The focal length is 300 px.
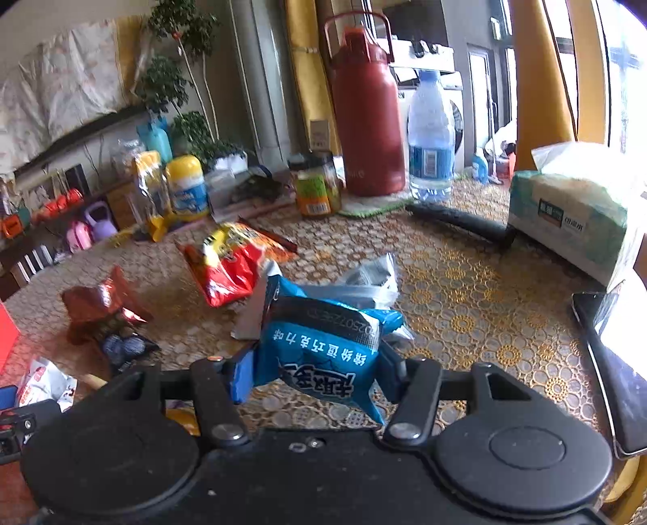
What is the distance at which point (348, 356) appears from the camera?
4.17 inches

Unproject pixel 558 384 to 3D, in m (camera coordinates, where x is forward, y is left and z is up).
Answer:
(0.138, -0.154, -0.070)

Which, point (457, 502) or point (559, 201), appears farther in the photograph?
point (559, 201)

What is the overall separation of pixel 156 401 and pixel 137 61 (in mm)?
1852

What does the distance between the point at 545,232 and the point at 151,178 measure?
539 millimetres

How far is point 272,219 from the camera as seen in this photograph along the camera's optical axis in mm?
418

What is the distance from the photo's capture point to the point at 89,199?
122.8 cm

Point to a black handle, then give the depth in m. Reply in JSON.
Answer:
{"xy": [461, 222], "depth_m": 0.306}

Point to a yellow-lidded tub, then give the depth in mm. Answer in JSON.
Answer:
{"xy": [186, 185], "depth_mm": 431}

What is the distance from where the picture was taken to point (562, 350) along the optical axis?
0.514 feet

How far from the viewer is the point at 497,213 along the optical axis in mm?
342

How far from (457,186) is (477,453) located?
1.541ft

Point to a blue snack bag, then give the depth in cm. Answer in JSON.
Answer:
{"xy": [320, 347], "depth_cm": 10.7}

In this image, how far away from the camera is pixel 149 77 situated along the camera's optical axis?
1098 mm

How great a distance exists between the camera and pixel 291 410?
16.8 centimetres

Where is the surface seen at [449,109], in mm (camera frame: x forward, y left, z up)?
(325, -172, 218)

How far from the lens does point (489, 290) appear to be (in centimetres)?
22.5

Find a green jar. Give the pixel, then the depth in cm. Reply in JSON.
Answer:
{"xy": [316, 190], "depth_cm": 37.0}

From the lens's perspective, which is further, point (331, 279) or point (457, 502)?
point (331, 279)

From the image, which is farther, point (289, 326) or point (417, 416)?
point (289, 326)

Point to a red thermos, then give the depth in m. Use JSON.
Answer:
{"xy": [368, 117], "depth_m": 0.372}

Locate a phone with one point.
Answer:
(615, 363)

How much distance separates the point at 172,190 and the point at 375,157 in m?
0.32
